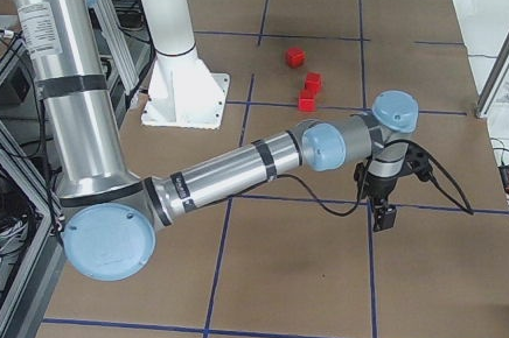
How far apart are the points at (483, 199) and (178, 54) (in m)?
0.990
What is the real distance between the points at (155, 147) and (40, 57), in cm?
81.5
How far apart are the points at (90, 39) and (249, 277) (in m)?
0.685
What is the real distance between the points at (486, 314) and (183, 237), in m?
0.796
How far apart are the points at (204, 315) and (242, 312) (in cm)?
9.1
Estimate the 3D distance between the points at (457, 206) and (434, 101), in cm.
45.2
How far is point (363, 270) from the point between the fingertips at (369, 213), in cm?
20.3
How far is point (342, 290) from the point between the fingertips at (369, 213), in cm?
22.7
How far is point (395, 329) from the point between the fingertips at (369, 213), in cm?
28.9
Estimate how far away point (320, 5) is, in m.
1.848
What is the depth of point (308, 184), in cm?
127.6
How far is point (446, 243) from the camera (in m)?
1.166
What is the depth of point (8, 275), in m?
1.910
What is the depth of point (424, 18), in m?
1.786
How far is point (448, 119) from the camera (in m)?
1.443
